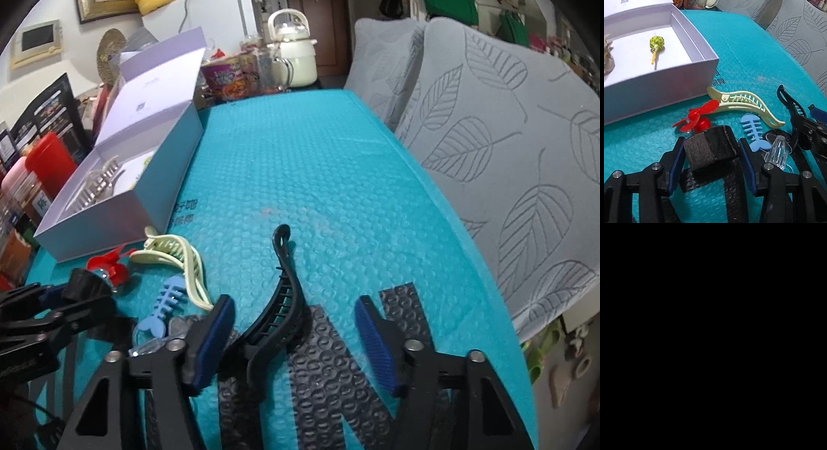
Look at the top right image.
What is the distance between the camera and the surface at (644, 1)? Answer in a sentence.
Measured from the camera, the surface at (644, 1) is 18.9 centimetres away.
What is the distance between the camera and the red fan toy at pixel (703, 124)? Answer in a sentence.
Measured from the camera, the red fan toy at pixel (703, 124) is 13.3 centimetres away.
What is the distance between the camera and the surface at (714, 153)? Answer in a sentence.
Measured from the camera, the surface at (714, 153) is 8.8 centimetres away.
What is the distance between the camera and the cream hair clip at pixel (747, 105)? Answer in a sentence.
Measured from the camera, the cream hair clip at pixel (747, 105) is 16.4 centimetres away.
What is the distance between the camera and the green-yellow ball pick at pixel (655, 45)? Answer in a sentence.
Measured from the camera, the green-yellow ball pick at pixel (655, 45) is 18.4 centimetres away.
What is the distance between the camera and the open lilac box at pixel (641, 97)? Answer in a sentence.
Measured from the camera, the open lilac box at pixel (641, 97) is 12.4 centimetres away.
